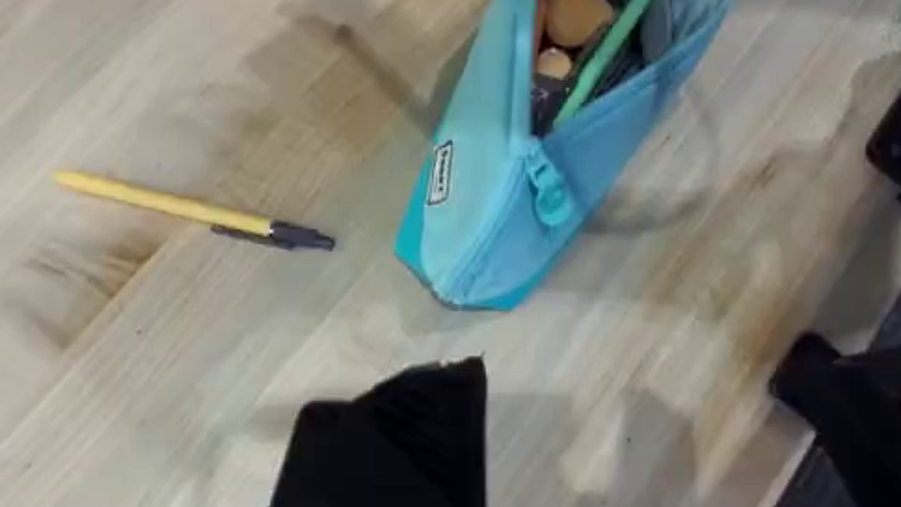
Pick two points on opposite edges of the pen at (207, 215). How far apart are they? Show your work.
Actual size ≈ 14.8 cm
Edge pixels: (54, 177), (334, 248)
Size in the image = √((334 − 54)² + (248 − 177)²) = 289 px
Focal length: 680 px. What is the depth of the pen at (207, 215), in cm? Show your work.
Depth = focal length × actual size ÷ size in the image = 680 × 14.8 ÷ 289 = 34.8 cm
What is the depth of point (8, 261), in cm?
34.9
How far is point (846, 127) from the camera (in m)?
0.440
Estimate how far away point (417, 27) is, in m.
0.406
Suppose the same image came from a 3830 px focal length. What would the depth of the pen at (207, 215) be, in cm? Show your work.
Depth = focal length × actual size ÷ size in the image = 3830 × 14.8 ÷ 289 = 196.1 cm
